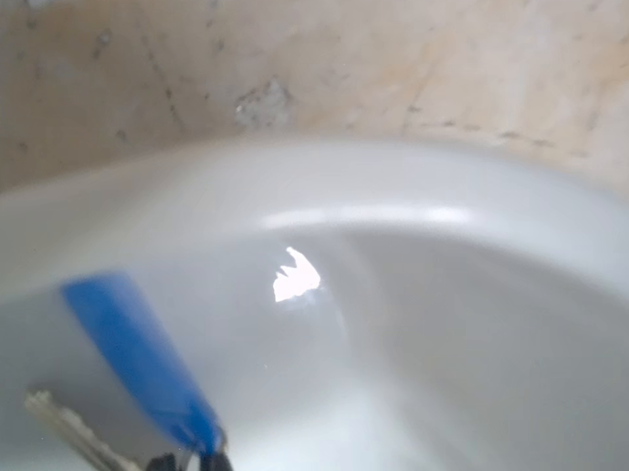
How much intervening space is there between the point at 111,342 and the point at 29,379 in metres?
0.02

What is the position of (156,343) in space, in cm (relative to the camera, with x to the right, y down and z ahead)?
(-3.4, 2.2, 9.0)

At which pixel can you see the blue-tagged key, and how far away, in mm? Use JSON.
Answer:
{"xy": [138, 357], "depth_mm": 89}

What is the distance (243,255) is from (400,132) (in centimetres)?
4.0

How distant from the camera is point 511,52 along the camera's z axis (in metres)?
0.10

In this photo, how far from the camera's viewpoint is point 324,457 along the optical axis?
0.11 meters

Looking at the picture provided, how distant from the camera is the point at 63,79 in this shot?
0.07m

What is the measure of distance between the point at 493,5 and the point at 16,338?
113 mm

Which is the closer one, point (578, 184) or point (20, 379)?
point (20, 379)

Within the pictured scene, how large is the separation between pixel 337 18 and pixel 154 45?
0.04m

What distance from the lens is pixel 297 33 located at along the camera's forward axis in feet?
0.28

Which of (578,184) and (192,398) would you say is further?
(578,184)

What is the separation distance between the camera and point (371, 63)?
0.09m

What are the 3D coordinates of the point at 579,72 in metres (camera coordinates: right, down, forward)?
(0.051, -0.031, 0.104)

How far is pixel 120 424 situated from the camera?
0.09m

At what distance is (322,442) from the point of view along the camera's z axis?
0.11 metres

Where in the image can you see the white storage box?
(470,188)

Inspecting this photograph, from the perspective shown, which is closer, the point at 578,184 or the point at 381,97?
the point at 381,97

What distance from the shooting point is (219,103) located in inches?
3.27
